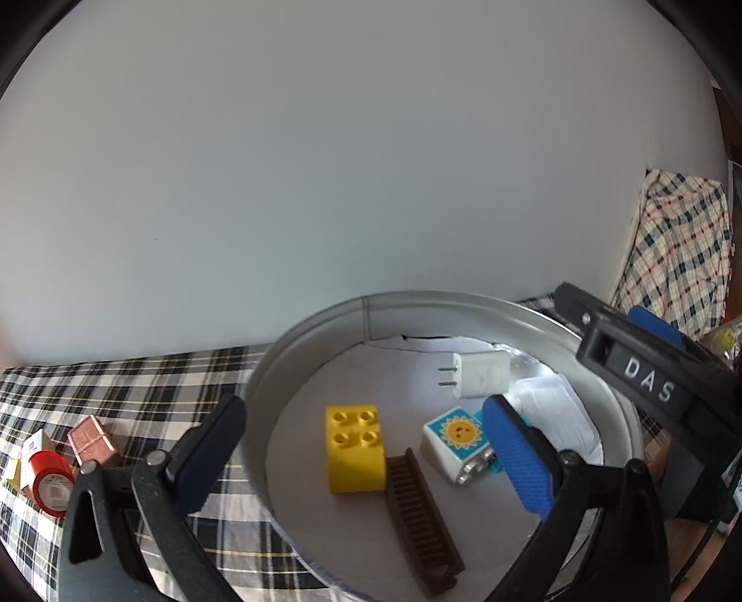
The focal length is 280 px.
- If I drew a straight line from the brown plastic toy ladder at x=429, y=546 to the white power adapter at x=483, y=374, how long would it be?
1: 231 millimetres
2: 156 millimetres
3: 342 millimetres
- 2
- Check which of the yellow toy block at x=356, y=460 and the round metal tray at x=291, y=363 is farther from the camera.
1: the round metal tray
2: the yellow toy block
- 1
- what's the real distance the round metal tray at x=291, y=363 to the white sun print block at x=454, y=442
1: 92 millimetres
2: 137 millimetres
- 2
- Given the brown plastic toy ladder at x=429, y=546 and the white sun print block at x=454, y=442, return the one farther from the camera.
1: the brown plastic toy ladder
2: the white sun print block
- 2
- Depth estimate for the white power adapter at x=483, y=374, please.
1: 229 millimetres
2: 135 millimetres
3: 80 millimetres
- 1
